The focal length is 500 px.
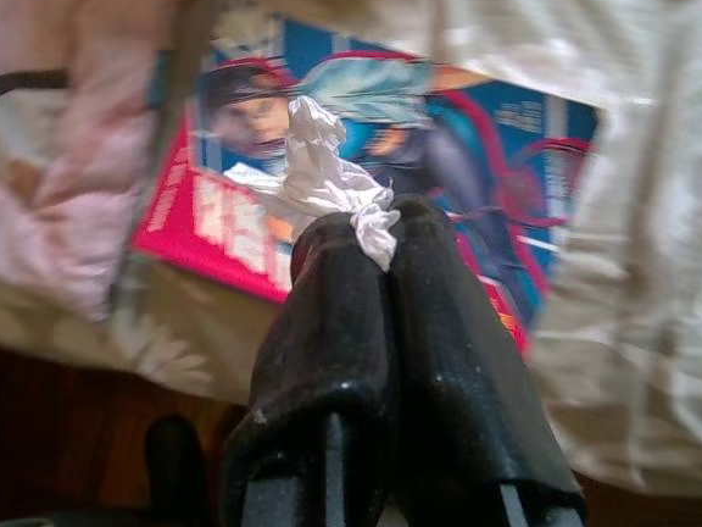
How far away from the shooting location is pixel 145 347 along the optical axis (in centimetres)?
30.0

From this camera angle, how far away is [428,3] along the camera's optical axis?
0.288m

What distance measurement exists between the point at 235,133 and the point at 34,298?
0.508 ft

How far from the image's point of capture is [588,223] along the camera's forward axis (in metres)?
0.260

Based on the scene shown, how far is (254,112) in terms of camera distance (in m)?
0.280

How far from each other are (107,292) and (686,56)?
0.360 m

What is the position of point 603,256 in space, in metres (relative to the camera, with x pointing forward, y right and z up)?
(0.259, 0.135, 0.004)

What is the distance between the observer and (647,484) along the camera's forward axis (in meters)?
0.286

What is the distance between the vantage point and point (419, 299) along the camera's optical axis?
62 millimetres

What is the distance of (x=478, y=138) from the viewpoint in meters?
0.266

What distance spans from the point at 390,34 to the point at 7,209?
234 millimetres

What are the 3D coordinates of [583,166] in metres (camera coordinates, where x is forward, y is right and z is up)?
(0.263, 0.126, 0.053)

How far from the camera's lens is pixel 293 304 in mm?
64

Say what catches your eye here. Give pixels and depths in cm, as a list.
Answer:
- crumpled white tissue [323,173]: 10.1 cm

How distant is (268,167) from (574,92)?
0.177m
